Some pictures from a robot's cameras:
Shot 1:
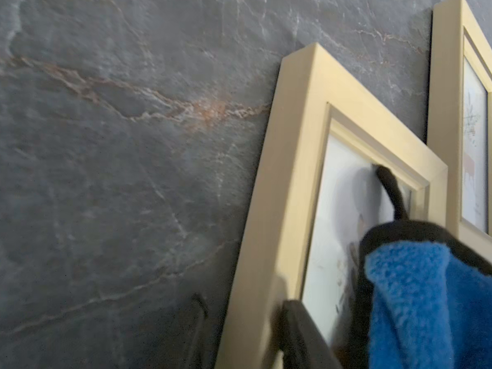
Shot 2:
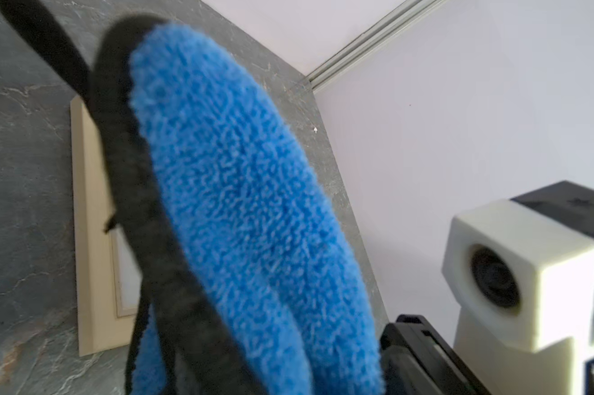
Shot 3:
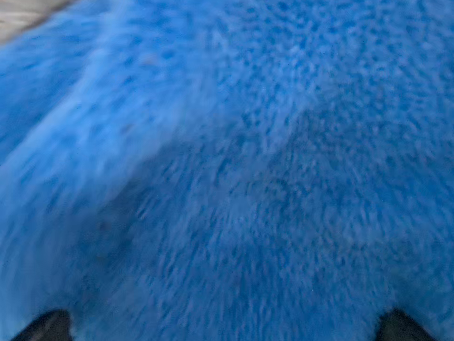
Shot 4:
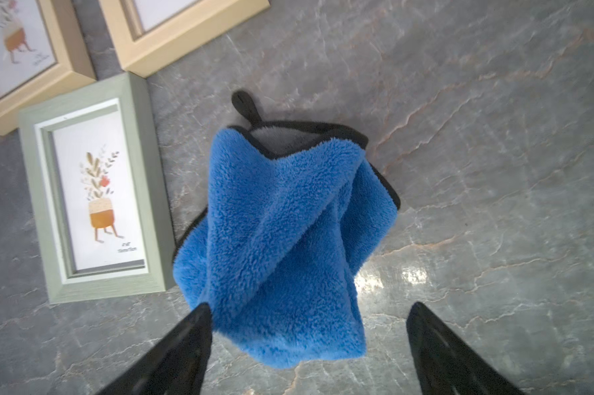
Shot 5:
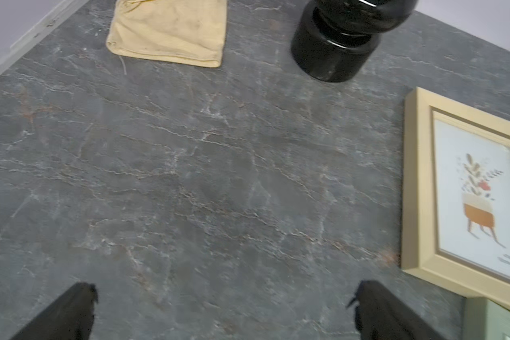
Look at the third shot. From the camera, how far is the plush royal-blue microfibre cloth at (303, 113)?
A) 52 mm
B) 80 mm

B

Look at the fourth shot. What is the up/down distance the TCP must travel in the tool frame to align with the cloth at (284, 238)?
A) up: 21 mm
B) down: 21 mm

A

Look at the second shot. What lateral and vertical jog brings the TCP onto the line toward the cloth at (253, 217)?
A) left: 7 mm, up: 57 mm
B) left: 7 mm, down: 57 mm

A

